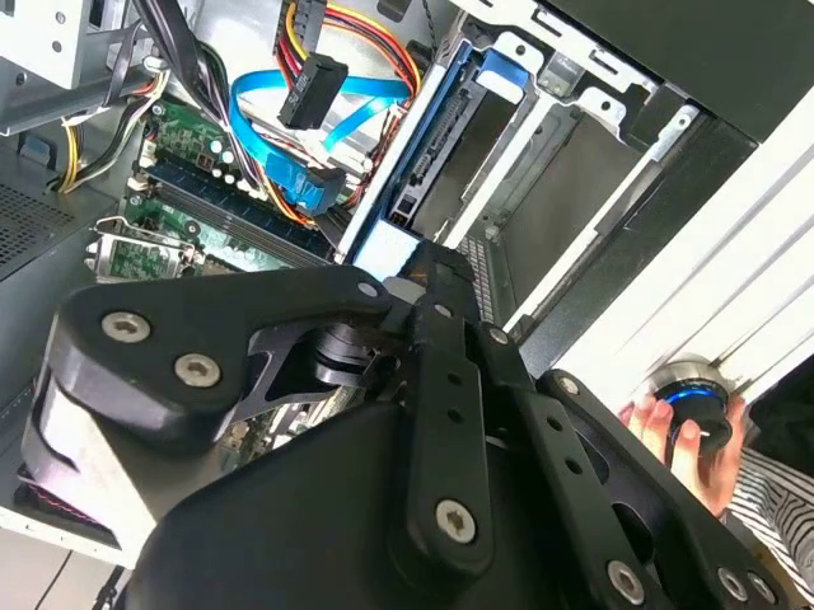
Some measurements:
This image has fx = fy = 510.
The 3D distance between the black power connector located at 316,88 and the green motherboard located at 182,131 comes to 220 millimeters.
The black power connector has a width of 13 millimeters.
